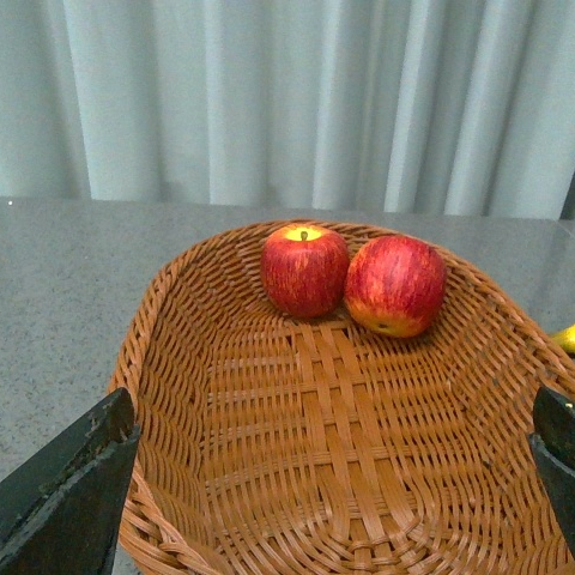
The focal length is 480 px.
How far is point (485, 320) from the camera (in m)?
0.32
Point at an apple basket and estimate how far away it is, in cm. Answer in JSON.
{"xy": [310, 446], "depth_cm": 26.7}
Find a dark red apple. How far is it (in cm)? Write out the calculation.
Pixel: (304, 258)
Edge pixels: (294, 315), (311, 225)
Size in pixels = √((311 − 294)² + (315 − 225)²) = 92 px
Physical size ≈ 6.9 cm
Depth = focal length × physical size ÷ size in pixels = 480 × 6.9 ÷ 92 = 36.0 cm
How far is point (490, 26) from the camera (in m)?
0.54
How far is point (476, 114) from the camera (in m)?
0.59
